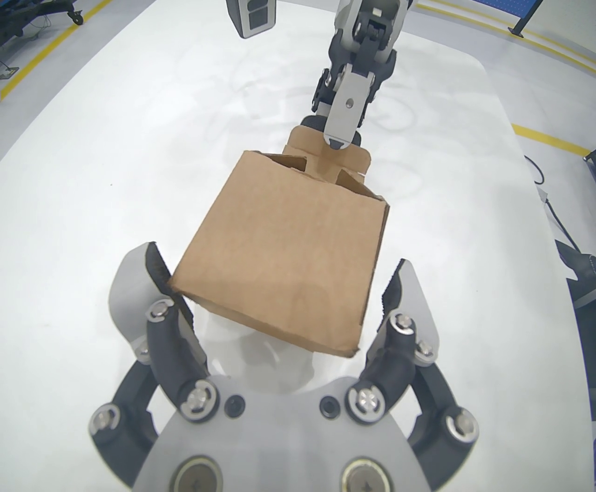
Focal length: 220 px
Could you estimate how far the spot at pixel (97, 358) is from the camera (cm)?
14.1 cm.

From the camera's point of view, is the spot at pixel (468, 337) or the spot at pixel (402, 408) farther away?
The spot at pixel (468, 337).

Tell me the distance from the camera to the spot at pixel (287, 115). (Unit: cm)
25.1 cm.

Measured from the camera, is the spot at pixel (177, 132) farther than the spot at pixel (302, 141)? Answer yes or no.
Yes.

How far would I have to move to get from the spot at pixel (468, 337) to the spot at pixel (177, 132) in a straight line (cm)?
32.7 cm.

Distance of the spot at pixel (427, 88) from the lens (cm)?
31.1 cm.

